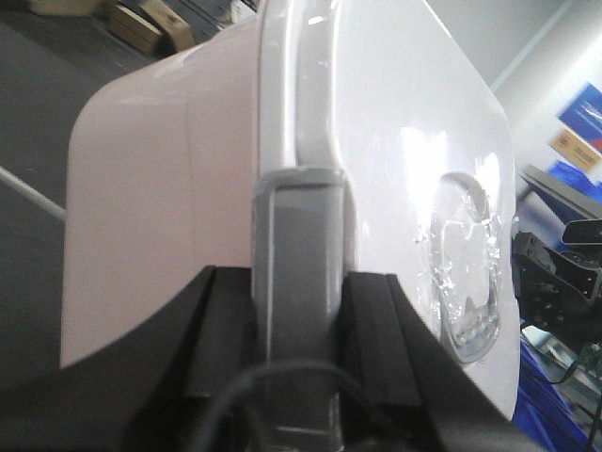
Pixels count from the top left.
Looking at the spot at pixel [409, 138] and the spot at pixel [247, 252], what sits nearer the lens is the spot at pixel [247, 252].
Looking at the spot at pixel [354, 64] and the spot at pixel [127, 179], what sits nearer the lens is the spot at pixel [354, 64].
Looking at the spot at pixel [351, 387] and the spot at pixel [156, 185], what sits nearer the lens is the spot at pixel [351, 387].
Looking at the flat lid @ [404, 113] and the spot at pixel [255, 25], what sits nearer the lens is the spot at pixel [255, 25].
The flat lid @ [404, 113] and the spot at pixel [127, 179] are 110 millimeters apart.
